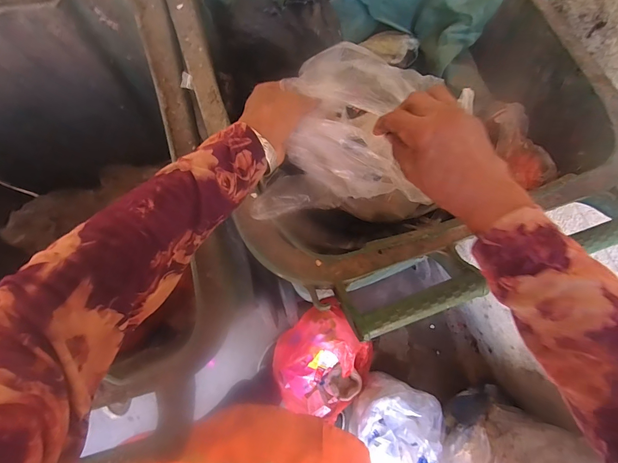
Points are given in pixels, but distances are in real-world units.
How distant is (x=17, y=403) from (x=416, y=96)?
1.209ft

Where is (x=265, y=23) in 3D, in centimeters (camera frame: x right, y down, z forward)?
(-6.9, -32.6, 53.9)

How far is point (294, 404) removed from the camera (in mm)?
1121

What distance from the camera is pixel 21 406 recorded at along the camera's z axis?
19.6 cm

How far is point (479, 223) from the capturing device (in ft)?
0.921

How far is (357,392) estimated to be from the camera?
1.158 meters

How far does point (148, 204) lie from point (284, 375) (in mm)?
967

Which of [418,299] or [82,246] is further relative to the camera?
[418,299]

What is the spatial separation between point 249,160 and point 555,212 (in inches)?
27.89

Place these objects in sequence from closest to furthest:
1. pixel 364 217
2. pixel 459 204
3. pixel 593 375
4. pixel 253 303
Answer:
pixel 593 375, pixel 459 204, pixel 364 217, pixel 253 303

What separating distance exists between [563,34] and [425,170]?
0.431 meters

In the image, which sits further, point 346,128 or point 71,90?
point 71,90

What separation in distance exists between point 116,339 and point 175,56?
0.419 meters

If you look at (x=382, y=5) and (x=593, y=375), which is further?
(x=382, y=5)

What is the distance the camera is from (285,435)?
45.0 centimetres

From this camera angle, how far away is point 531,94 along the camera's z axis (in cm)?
59.1

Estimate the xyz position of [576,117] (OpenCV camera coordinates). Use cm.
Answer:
(40.4, -17.3, 51.8)

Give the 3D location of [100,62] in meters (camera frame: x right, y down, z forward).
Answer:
(-0.392, -0.317, 0.644)

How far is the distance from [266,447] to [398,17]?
2.322 ft

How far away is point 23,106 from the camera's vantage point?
69.0 centimetres

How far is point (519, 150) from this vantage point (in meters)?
0.545

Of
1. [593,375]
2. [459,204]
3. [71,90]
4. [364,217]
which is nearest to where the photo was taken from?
[593,375]

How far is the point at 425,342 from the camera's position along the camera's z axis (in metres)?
1.314
